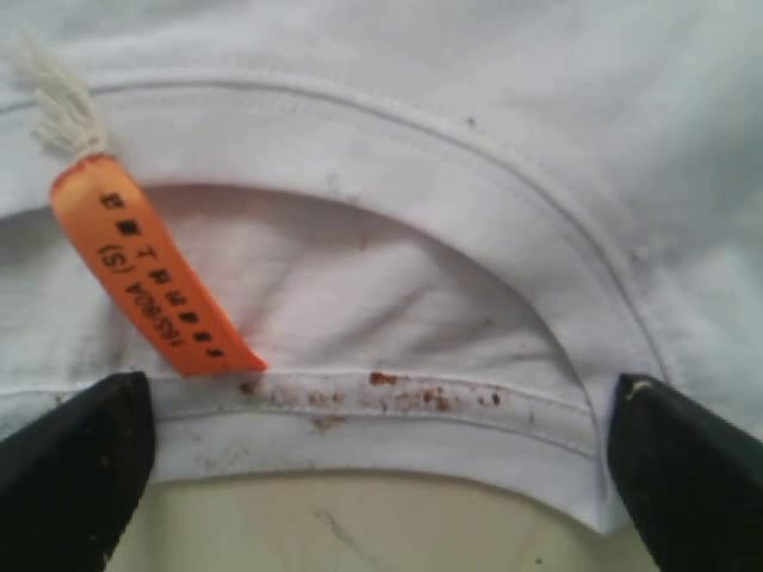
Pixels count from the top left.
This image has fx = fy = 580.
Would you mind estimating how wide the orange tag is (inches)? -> 0.6
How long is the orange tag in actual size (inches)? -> 1.8
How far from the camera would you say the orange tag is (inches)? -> 4.0
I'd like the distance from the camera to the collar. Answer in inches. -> 4.9
